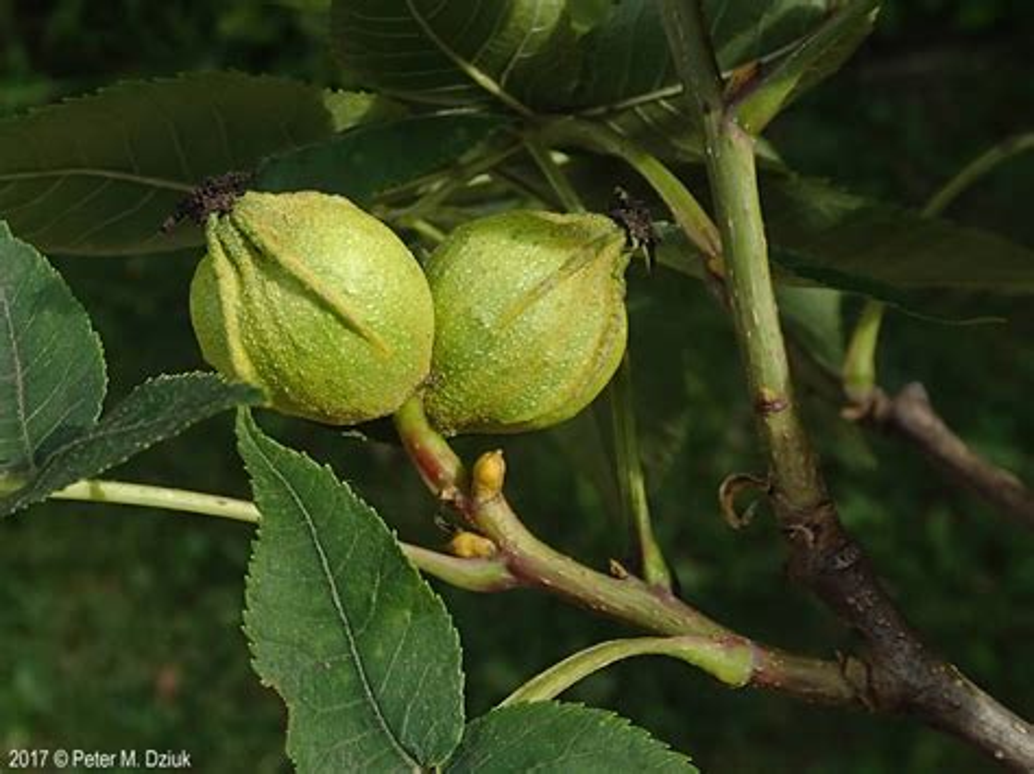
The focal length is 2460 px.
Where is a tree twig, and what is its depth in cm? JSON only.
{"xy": [596, 585], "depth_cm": 31.2}
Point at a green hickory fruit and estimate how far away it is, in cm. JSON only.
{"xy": [313, 306], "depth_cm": 29.5}
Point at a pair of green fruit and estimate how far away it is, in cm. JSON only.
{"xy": [413, 319], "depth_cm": 29.9}
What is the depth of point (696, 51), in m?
0.315
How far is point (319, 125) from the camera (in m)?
0.345
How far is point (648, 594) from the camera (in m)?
0.315
